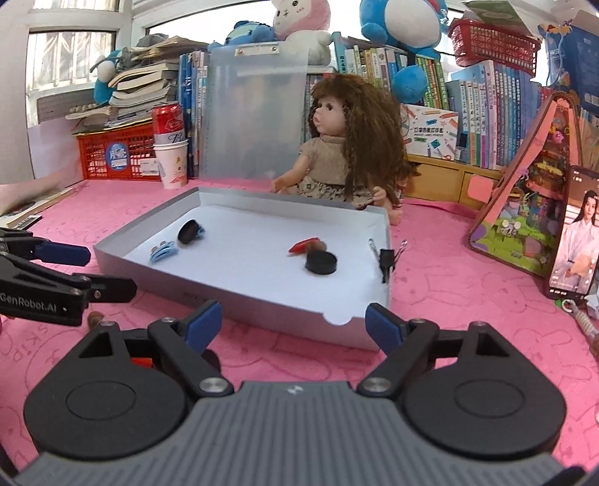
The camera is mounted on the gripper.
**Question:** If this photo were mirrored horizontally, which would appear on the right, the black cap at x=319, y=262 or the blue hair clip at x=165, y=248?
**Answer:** the blue hair clip

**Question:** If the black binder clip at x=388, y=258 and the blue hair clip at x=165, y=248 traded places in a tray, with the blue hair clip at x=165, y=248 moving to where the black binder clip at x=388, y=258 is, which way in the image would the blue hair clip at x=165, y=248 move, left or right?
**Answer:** right

